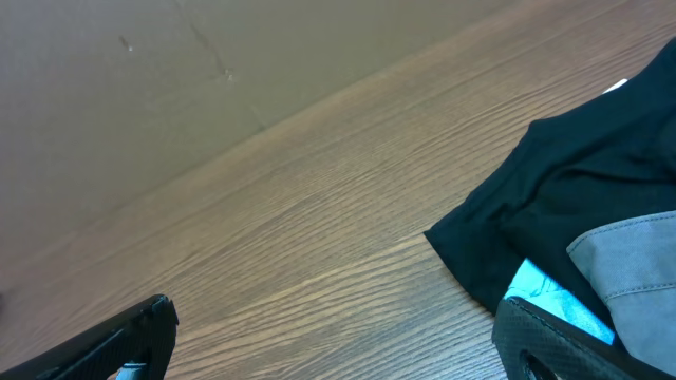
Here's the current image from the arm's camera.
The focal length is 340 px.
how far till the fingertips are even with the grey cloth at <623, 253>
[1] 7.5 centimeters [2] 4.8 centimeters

[1] 7.5 centimeters

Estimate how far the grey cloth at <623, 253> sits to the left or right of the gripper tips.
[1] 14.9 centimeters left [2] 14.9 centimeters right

[2] 14.9 centimeters right

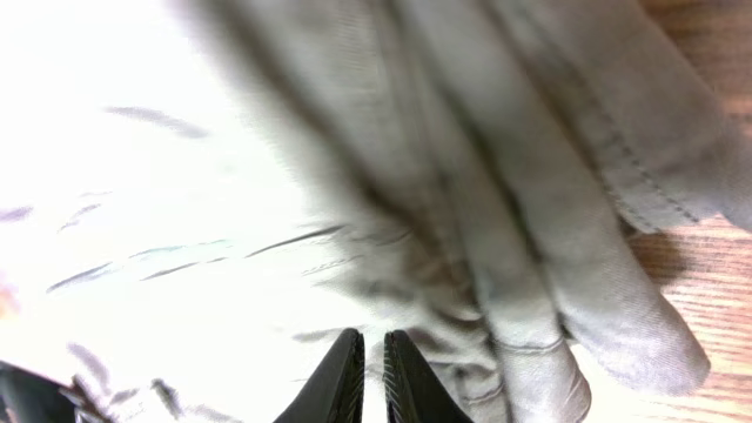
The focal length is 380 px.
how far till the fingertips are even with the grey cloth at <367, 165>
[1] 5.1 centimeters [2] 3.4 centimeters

[2] 3.4 centimeters

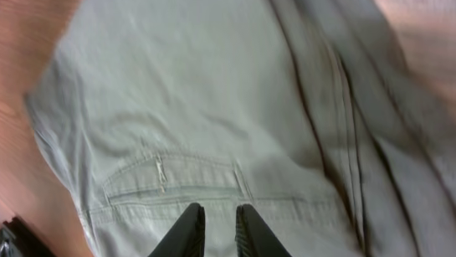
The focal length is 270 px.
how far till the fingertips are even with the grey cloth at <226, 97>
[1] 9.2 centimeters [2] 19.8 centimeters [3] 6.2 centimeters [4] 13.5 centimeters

[1] 9.2 centimeters

